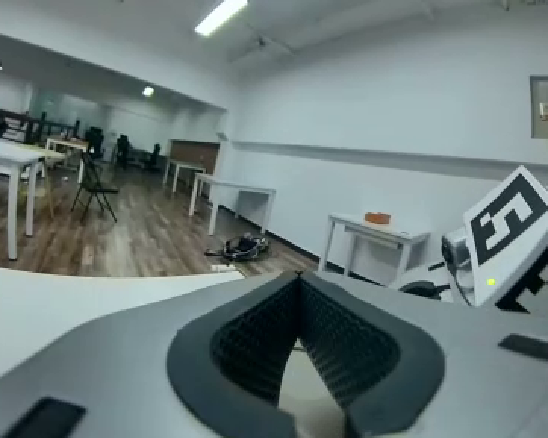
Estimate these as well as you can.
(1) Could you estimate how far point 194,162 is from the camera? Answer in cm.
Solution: 578.7cm
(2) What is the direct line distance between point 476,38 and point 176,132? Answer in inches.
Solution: 258.1in
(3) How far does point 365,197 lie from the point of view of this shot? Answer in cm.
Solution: 235.6cm
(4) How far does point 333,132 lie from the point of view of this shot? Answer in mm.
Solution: 2542mm
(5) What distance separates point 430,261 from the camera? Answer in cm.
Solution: 186.1cm
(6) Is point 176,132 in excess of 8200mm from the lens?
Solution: No
